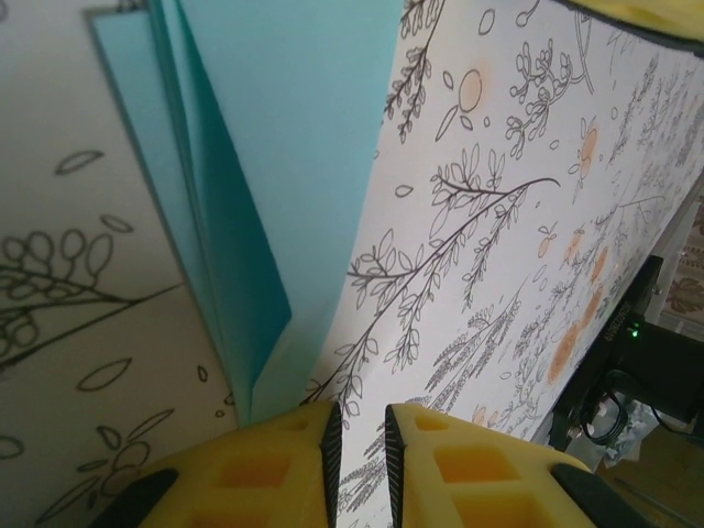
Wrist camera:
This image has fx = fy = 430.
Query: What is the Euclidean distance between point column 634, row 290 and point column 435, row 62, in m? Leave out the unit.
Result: 0.359
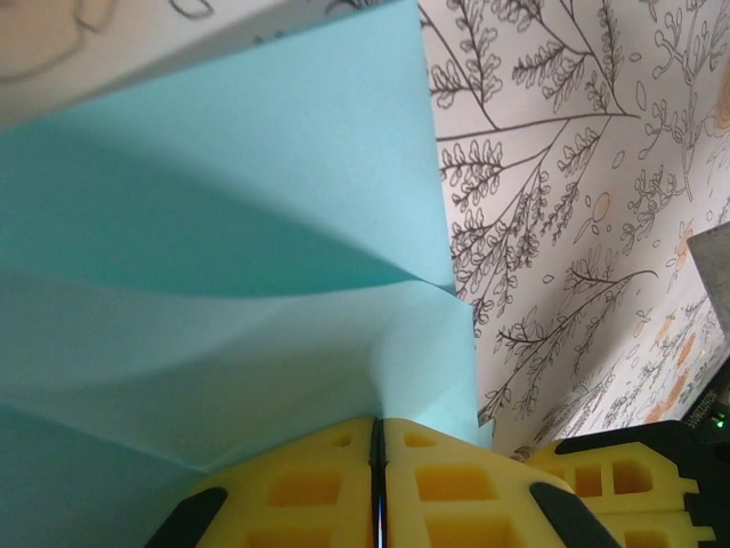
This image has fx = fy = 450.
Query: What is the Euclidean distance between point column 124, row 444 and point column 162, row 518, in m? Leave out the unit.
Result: 0.017
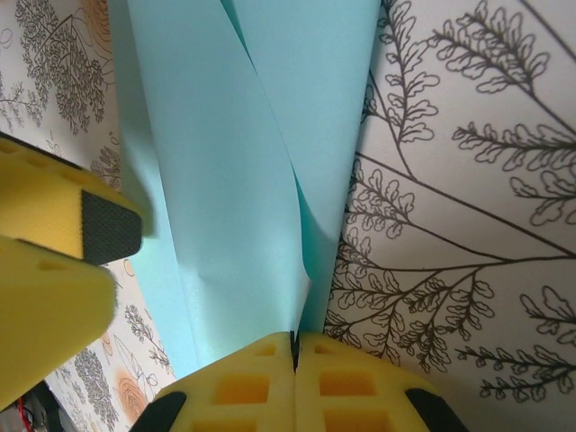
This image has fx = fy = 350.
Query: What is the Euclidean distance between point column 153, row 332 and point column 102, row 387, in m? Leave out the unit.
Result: 0.105
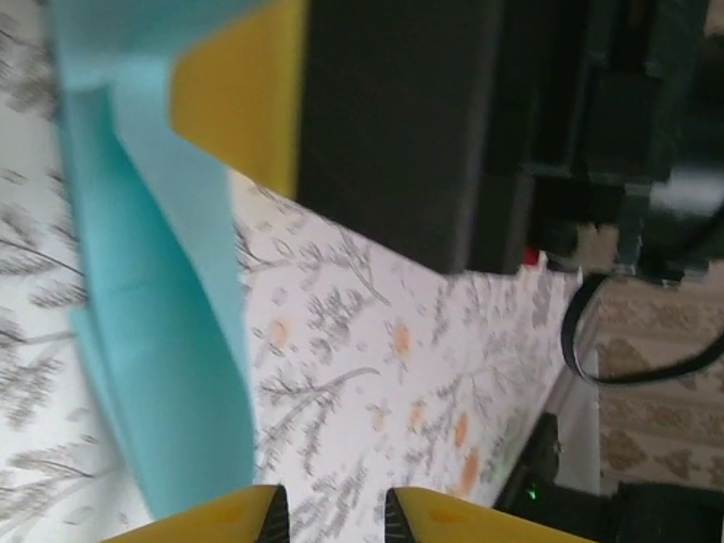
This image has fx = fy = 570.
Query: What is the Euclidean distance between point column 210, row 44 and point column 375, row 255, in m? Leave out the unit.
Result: 0.158
